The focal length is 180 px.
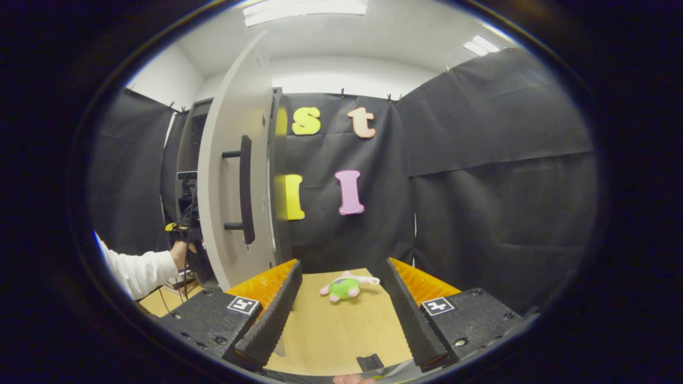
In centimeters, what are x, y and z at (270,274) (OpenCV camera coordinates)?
(-5.7, 7.0, 11.3)

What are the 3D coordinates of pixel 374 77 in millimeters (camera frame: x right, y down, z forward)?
(256, -1089, 1048)

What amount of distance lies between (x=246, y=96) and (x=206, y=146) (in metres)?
0.161

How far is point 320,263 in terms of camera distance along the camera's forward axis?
96.6 centimetres

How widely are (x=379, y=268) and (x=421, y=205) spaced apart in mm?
544

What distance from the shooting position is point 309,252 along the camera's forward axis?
95.5 centimetres

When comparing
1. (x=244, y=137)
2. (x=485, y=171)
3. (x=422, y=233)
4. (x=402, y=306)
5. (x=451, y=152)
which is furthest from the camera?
(x=422, y=233)

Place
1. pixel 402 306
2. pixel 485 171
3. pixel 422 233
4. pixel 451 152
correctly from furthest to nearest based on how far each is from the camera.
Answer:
1. pixel 422 233
2. pixel 451 152
3. pixel 485 171
4. pixel 402 306

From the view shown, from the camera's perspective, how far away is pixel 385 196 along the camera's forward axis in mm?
1017

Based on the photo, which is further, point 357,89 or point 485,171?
point 357,89

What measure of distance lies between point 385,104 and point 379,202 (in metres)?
0.783

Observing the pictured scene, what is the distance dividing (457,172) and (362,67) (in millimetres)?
1228

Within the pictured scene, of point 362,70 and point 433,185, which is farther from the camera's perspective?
point 362,70

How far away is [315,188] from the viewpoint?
0.978 m

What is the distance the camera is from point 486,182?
0.523 meters

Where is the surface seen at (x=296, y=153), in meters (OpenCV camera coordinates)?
(-0.279, -0.289, 0.965)

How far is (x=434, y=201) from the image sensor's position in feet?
2.724

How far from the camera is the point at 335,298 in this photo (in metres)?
0.600

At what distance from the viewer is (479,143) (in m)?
0.523

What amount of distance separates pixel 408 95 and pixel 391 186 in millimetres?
706

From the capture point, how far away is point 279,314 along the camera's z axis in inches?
2.83

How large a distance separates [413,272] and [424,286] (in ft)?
0.071

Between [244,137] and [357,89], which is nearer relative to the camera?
[244,137]
